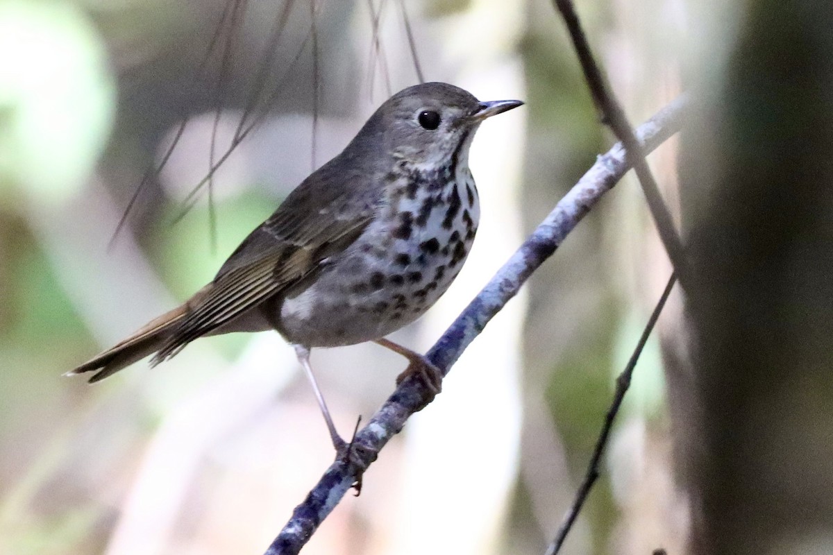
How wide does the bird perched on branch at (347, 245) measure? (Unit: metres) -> 0.072 m
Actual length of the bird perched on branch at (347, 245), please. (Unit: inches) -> 6.1 in
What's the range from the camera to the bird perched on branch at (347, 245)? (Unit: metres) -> 0.345 m
